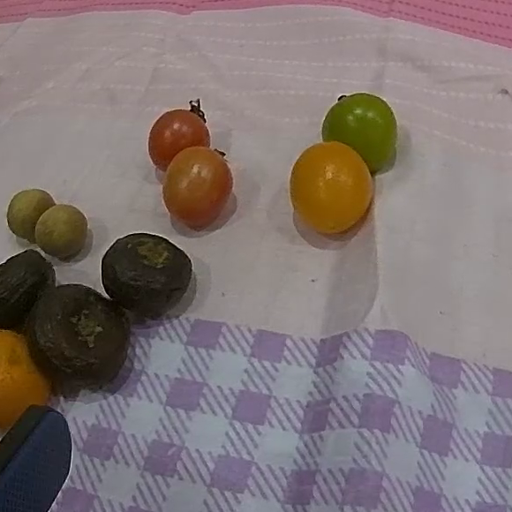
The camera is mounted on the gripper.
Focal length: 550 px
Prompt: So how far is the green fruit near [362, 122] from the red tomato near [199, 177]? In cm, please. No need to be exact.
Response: 8 centimetres.

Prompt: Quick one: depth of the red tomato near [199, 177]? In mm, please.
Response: 229 millimetres.

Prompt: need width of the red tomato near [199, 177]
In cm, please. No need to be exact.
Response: 3 centimetres.

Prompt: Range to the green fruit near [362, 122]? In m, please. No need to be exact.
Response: 0.24 metres.

